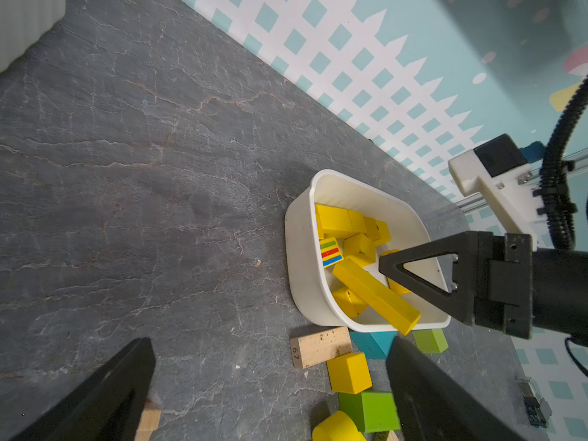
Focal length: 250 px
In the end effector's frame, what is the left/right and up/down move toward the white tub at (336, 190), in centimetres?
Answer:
Right 8.8 centimetres, then down 2.9 centimetres
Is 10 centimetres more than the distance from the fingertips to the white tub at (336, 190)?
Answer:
No
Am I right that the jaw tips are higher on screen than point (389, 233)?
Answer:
No
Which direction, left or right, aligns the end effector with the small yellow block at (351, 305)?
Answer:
Right
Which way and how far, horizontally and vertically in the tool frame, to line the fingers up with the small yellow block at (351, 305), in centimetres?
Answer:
Right 9.5 centimetres, then down 12.5 centimetres
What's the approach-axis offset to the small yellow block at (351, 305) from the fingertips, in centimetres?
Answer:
14.3 centimetres
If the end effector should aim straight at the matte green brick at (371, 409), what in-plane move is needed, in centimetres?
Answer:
Right 9.8 centimetres, then down 17.2 centimetres
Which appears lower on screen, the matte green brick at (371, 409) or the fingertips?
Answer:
The matte green brick at (371, 409)
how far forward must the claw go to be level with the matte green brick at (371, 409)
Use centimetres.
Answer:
6.7 centimetres
